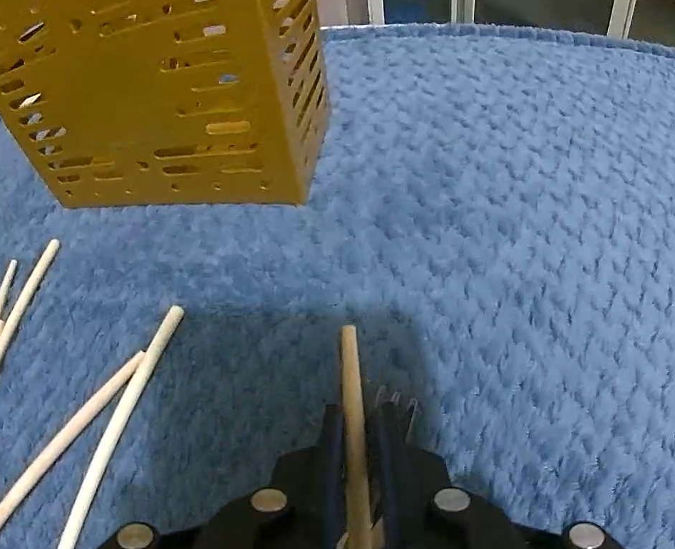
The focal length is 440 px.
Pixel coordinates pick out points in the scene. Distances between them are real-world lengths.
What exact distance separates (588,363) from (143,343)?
0.548ft

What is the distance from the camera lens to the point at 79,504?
12.1 cm

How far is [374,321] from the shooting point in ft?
0.506

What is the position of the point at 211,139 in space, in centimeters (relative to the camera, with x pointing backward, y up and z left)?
(-16.8, 5.5, 5.1)

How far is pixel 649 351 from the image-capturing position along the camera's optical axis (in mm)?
133

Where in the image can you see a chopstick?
(359,475)

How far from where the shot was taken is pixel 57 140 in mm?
175

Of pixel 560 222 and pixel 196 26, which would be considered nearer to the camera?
pixel 196 26

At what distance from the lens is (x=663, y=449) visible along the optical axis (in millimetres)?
111

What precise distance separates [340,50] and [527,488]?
11.00 inches

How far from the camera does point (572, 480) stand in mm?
112

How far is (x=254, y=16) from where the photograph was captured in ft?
0.401

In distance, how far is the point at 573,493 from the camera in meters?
0.110

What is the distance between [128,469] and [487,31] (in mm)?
337

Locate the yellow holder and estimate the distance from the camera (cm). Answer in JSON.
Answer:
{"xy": [157, 69], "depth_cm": 14.1}

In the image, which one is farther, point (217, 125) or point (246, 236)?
point (246, 236)

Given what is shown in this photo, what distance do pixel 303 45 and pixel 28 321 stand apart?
180mm

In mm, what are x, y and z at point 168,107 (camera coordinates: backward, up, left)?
(-156, 67, 67)

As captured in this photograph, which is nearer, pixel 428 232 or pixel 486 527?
pixel 486 527
